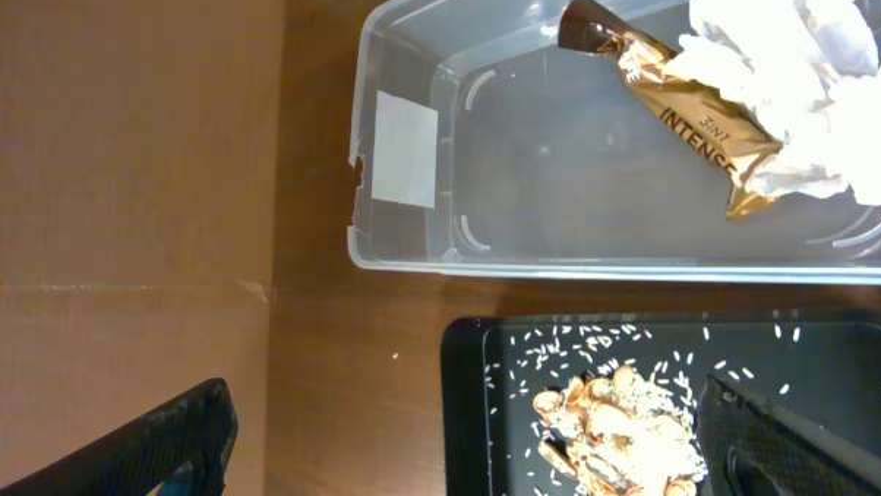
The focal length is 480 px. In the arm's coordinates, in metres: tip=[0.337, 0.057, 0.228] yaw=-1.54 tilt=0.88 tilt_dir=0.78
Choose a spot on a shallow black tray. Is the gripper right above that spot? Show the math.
Shallow black tray: pixel (864, 351)
Where the gripper would land: (722, 339)
Offset right in the image ≈ 0.063 m
Offset up in the image ≈ -0.003 m
Image right, in the arm's axes = (cos(yaw), sin(yaw)) = (cos(-1.54), sin(-1.54)) = (0.031, -1.000)
Image up, in the arm's axes = (-sin(yaw), cos(yaw)) = (1.000, 0.031)
Move = offset right × image right + offset up × image up = 0.063 × (0.031, -1.000) + (-0.003) × (1.000, 0.031) = (-0.001, -0.063) m
New position = tip + move = (0.337, 0.057) + (-0.001, -0.063) = (0.336, -0.006) m
Distance to move = √((-0.001)² + (-0.063)²) = 0.063 m
Lined up (within 0.02 m)? 0.063 ≥ 0.02, so no
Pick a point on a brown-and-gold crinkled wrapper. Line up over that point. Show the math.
Brown-and-gold crinkled wrapper: pixel (707, 120)
Where the gripper would land: (722, 339)
Offset right in the image ≈ 0.008 m (measured in the arm's xy plane; from this camera angle, the point appears left of the landing spot)
Offset up in the image ≈ 0.119 m
Image right, in the arm's axes = (cos(yaw), sin(yaw)) = (cos(-1.54), sin(-1.54)) = (0.031, -1.000)
Image up, in the arm's axes = (-sin(yaw), cos(yaw)) = (1.000, 0.031)
Move = offset right × image right + offset up × image up = 0.008 × (0.031, -1.000) + 0.119 × (1.000, 0.031) = (0.119, -0.004) m
New position = tip + move = (0.337, 0.057) + (0.119, -0.004) = (0.456, 0.053) m
Distance to move = √(0.119² + (-0.004)²) = 0.119 m
Lined up to begin with (within 0.02 m)? 0.119 ≥ 0.02, so no
